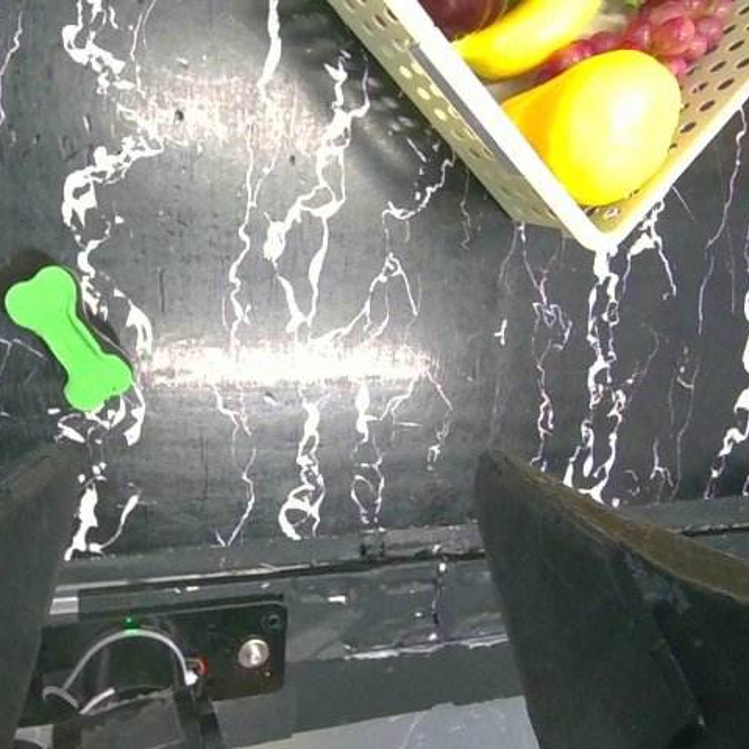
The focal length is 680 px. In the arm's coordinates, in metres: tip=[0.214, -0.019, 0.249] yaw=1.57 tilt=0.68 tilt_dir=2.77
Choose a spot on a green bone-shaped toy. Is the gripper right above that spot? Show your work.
Green bone-shaped toy: at (69, 334)
Spot straight below the gripper: (153, 311)
Gap right in the picture ≈ -0.045 m
Gap up in the picture ≈ -0.007 m
Picture right, in the arm's axes = (cos(yaw), sin(yaw)) = (cos(1.57), sin(1.57)) = (0.001, 1.000)
Picture up, in the arm's axes = (-sin(yaw), cos(yaw)) = (-1.000, 0.001)
Move = gap right × picture right + gap up × picture up = -0.045 × (0.001, 1.000) + (-0.007) × (-1.000, 0.001) = (0.007, -0.045) m
Target = tip + move = (0.214, -0.019) + (0.007, -0.045) = (0.221, -0.064) m
Distance to move = √(0.007² + (-0.045)²) = 0.046 m
Lined up (within 0.02 m)? 0.046 ≥ 0.02, so no
